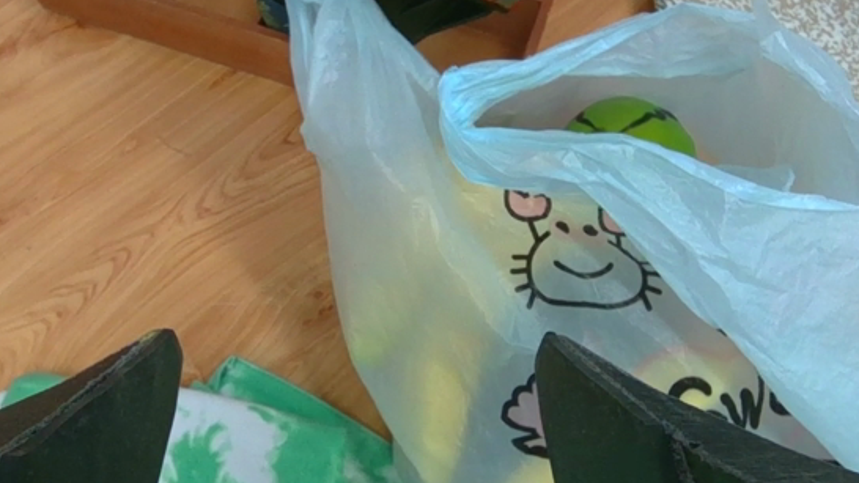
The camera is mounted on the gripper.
Sliding the bag seen at (721,265) over to the green fruit seen at (628,115) would move it in the image in this vertical direction: up.
In order to be centred horizontally, the bag seen at (721,265) would have to be shifted to the left.
Camera depth of the green fruit seen at (628,115) relative to the bag seen at (721,265): farther.
Best lateral move for the gripper to line up with the green fruit seen at (628,115): right.
